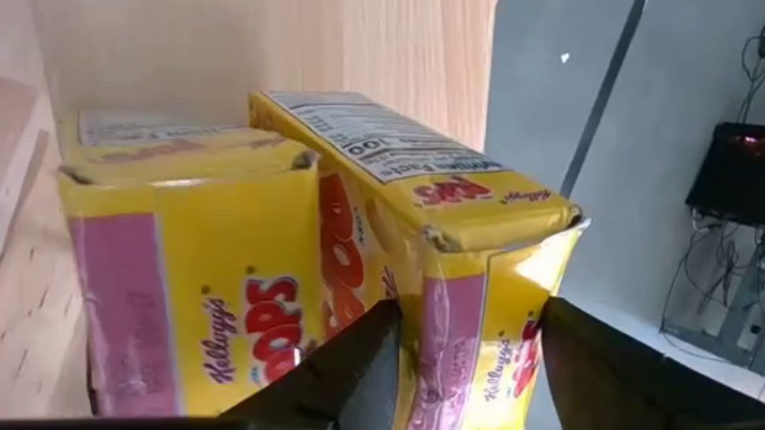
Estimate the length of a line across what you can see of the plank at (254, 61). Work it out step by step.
Actual span: about 19.4 cm
Endpoints: (45, 61), (488, 61)
Span in the image = 488 - 45 = 443 px
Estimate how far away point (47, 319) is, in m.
0.299
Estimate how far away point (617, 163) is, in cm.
205.4
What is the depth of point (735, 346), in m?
2.632
